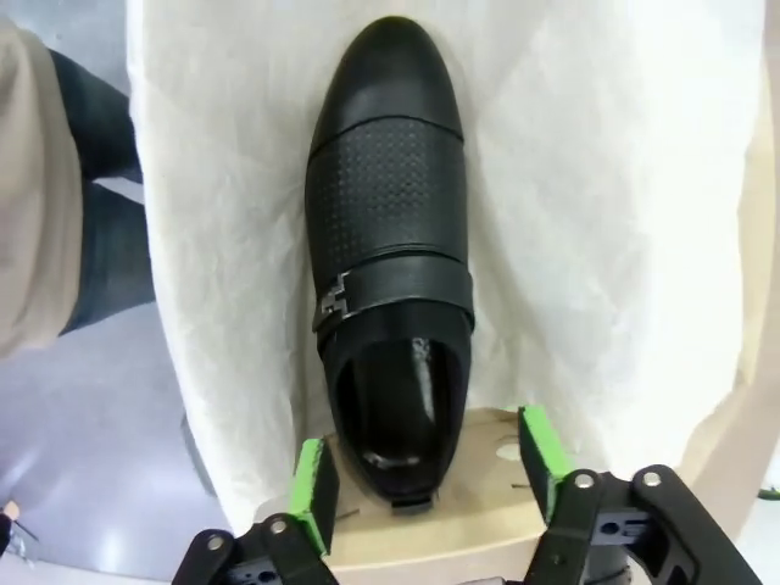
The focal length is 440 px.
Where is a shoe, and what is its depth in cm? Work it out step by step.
Pixel: (385, 173)
Edge pixels: (312, 269), (467, 260)
Apparent size = sqrt((467 - 312)**2 + (269 - 260)**2) = 155 px
True size ~ 7.5 cm
Depth = focal length * true size / apparent size = 440 * 7.5 / 155 = 21.3 cm
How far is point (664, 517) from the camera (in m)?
0.077
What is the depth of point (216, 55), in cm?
16.0
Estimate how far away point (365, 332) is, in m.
0.195
